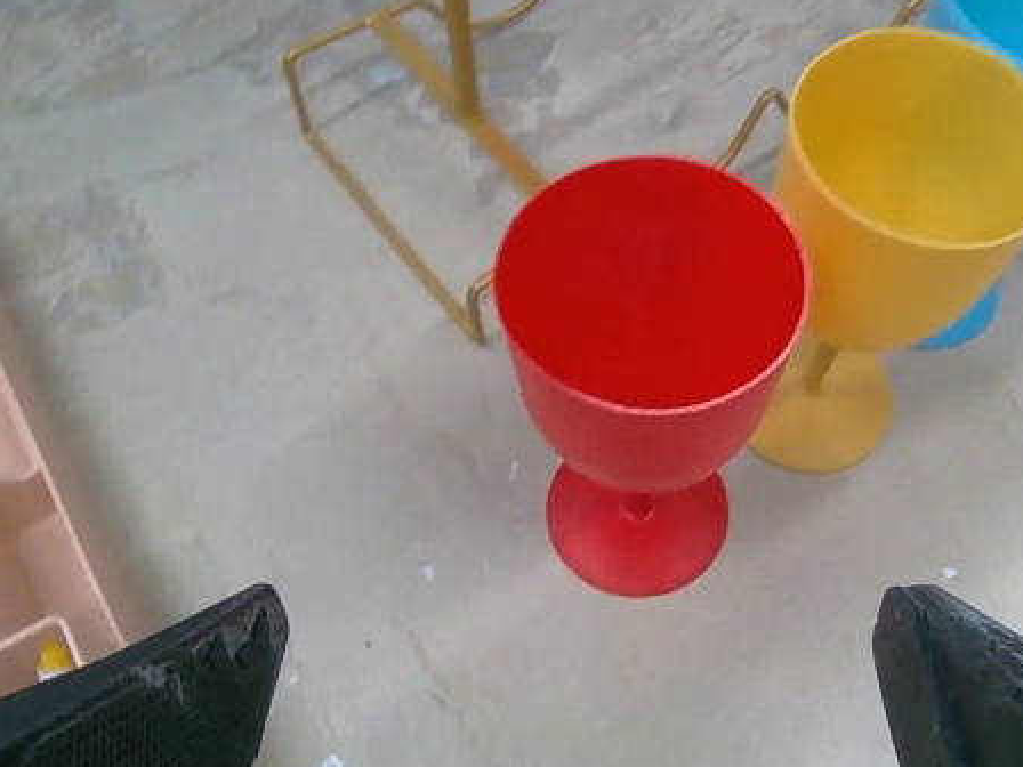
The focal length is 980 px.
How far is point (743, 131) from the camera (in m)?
0.455
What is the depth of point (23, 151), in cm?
46.6
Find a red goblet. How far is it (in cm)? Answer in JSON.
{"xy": [654, 275], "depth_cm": 30.7}
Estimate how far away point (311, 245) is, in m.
0.452
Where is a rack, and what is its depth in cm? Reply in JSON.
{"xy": [391, 35], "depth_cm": 46.5}
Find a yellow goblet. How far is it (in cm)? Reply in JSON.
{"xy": [923, 165], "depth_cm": 33.9}
